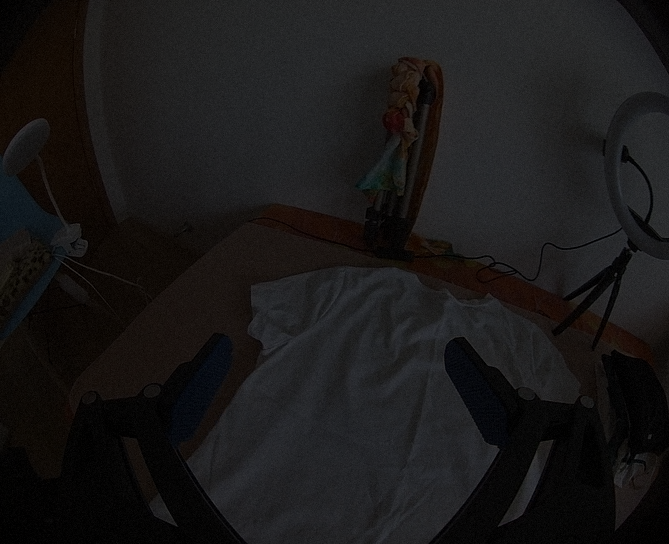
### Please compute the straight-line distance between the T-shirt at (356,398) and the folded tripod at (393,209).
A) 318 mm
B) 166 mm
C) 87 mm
A

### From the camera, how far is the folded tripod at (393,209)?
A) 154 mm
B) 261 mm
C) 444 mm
C

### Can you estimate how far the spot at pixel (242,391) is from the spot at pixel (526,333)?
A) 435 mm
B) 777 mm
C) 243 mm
A

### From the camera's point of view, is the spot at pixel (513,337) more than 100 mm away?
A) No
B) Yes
B

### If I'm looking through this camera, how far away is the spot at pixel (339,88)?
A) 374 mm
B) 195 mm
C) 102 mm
A

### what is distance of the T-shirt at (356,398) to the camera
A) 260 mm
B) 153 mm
A

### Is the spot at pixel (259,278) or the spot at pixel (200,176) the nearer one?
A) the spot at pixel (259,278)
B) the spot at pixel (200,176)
A

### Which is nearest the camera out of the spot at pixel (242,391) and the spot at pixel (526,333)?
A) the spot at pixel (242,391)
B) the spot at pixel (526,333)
A

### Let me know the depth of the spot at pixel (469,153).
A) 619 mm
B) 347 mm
B

